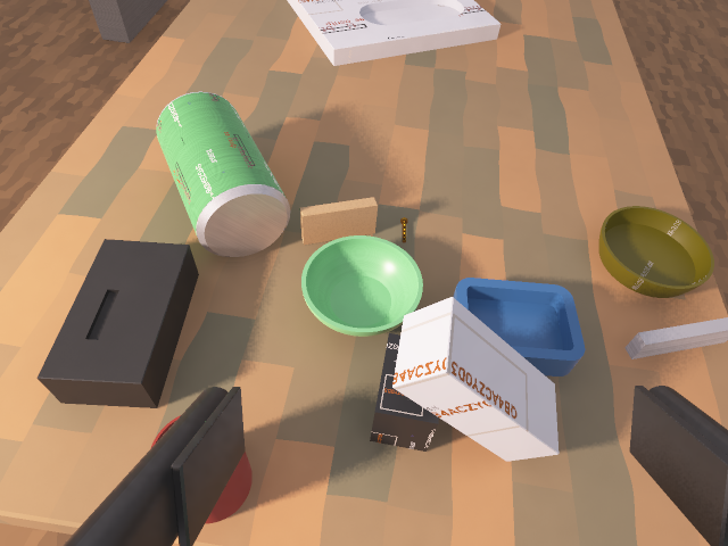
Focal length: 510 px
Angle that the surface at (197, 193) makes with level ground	48°
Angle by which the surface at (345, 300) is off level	0°
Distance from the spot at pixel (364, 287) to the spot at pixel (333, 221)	5.5 cm
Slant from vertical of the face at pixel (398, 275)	41°
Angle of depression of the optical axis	52°
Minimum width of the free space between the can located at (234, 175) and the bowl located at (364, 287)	3.4 cm
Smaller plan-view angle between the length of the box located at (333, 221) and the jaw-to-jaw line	17°
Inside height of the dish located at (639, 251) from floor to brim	1.4 cm
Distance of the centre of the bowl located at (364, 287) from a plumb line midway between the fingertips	15.2 cm
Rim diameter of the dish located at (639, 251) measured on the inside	7.9 cm
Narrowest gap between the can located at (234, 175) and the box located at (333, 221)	0.7 cm
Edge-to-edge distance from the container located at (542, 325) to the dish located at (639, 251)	5.5 cm
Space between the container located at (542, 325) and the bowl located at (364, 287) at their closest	2.4 cm
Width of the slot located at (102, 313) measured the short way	0.7 cm
